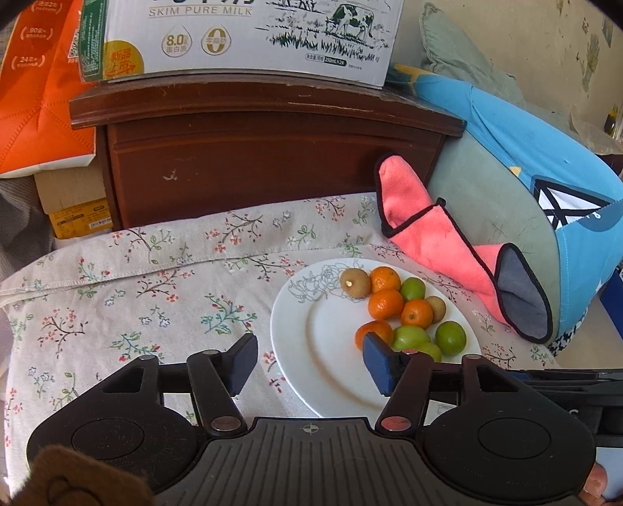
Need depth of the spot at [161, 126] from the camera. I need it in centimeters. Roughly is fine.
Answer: about 22 cm
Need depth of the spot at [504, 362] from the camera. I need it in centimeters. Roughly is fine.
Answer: about 26 cm
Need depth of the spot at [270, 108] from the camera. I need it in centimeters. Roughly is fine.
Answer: about 24 cm
